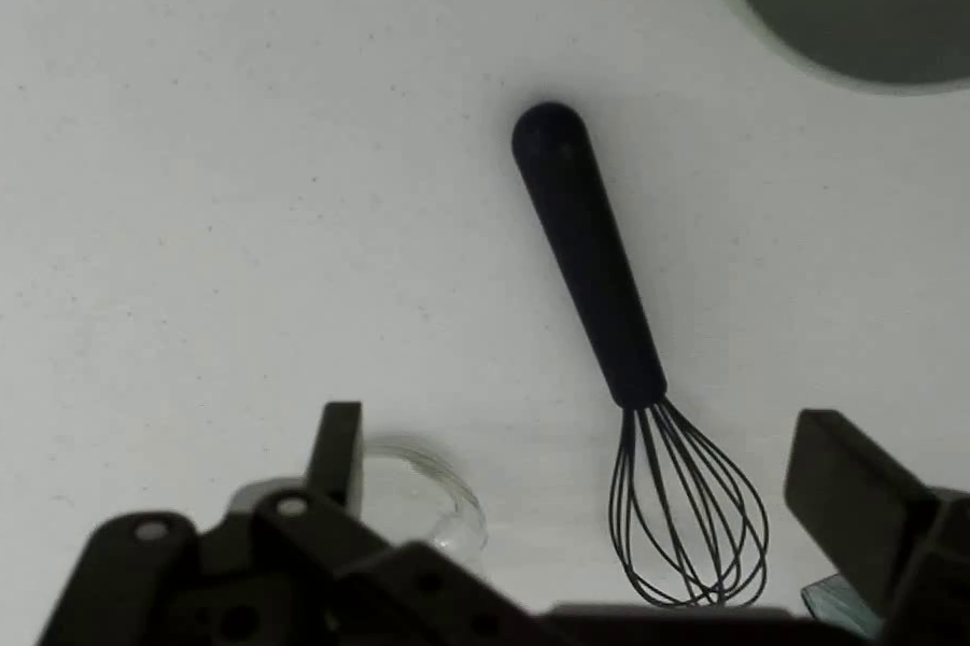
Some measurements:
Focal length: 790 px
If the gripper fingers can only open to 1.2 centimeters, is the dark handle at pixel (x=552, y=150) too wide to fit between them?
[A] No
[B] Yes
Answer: [B] Yes
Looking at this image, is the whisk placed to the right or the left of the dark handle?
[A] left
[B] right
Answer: [B] right
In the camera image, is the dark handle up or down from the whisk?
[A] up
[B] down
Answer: [A] up
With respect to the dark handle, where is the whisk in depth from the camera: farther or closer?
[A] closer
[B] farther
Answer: [B] farther
